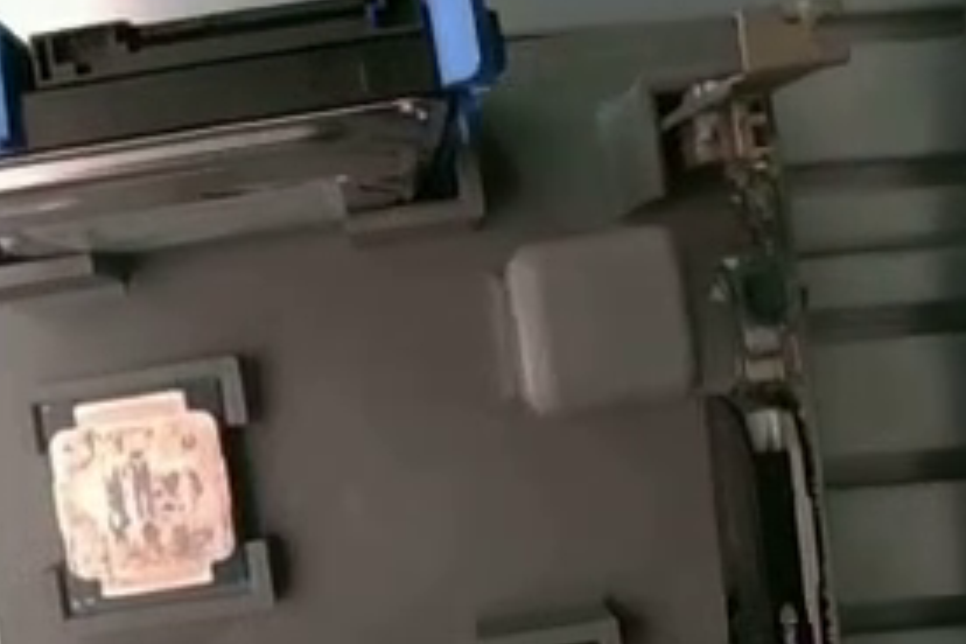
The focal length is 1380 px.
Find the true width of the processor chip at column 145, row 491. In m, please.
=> 0.043 metres
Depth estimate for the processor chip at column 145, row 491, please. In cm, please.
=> 34.6 centimetres
